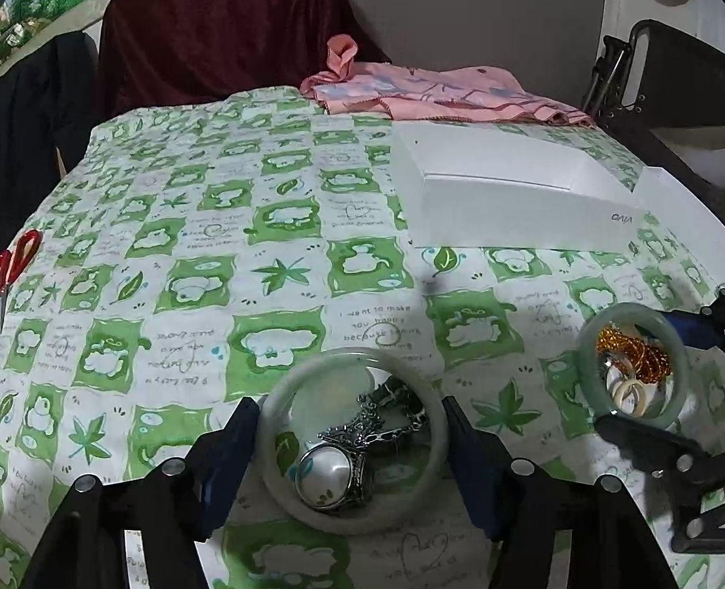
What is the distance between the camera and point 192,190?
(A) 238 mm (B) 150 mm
A
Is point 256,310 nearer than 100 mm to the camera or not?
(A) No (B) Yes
A
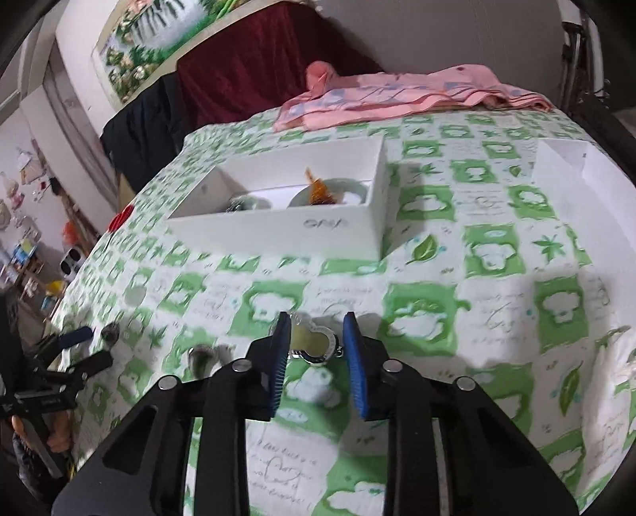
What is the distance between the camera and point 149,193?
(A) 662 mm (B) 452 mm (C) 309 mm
B
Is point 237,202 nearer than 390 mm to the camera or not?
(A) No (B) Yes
B
